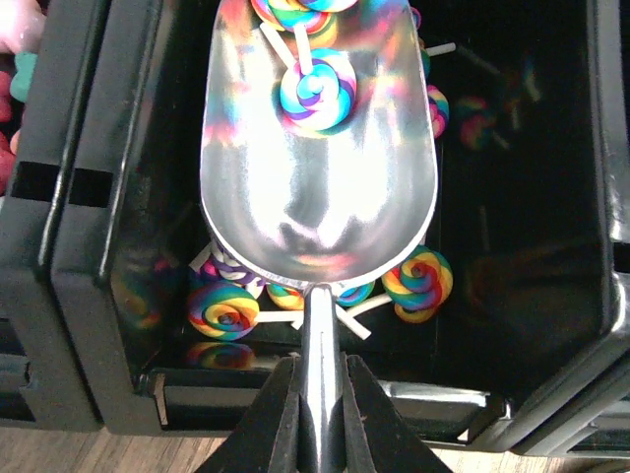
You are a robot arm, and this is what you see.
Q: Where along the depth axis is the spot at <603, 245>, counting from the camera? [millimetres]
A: 84 mm
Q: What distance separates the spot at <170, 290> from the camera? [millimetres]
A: 118 mm
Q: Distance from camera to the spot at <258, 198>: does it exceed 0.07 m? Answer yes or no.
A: yes
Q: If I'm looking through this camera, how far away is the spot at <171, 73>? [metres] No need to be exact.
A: 0.10 m
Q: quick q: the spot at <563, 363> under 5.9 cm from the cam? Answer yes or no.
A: no
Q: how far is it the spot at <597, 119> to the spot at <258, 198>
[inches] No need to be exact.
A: 3 in
